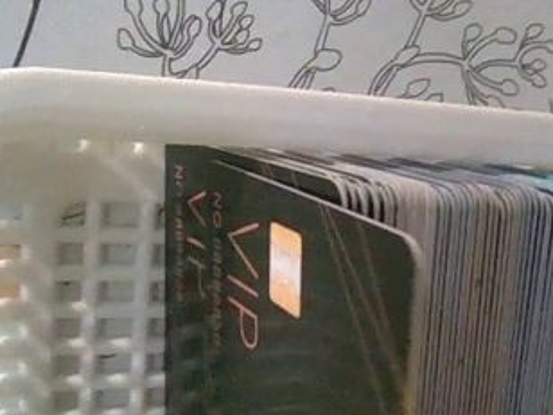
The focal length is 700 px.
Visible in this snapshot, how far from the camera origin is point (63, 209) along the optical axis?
0.13m

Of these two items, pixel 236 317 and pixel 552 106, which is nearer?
pixel 236 317

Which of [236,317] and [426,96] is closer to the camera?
[236,317]

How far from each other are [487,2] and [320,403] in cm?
10.1

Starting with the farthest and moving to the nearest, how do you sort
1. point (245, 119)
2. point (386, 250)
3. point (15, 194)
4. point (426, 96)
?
point (426, 96), point (15, 194), point (245, 119), point (386, 250)

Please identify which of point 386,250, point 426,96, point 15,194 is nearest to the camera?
point 386,250

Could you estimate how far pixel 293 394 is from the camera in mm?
91

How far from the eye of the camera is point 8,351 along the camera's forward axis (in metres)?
0.13

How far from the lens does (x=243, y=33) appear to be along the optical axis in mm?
134

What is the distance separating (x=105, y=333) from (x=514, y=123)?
0.276 feet

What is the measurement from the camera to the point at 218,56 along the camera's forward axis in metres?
0.13

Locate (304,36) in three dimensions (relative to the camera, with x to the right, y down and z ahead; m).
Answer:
(0.006, -0.033, 0.138)

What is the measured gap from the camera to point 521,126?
0.354 feet

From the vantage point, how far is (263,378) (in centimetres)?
9.8

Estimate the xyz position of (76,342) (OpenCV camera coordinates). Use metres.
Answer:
(-0.037, 0.025, 0.135)

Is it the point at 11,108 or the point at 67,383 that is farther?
the point at 67,383

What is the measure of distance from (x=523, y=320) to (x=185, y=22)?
3.14 inches

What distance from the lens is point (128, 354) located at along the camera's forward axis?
137 millimetres

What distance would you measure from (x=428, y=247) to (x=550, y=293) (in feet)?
0.07

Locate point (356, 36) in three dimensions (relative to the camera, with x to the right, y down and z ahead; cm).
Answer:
(1.6, -3.4, 14.1)

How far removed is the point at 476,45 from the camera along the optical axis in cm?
14.9
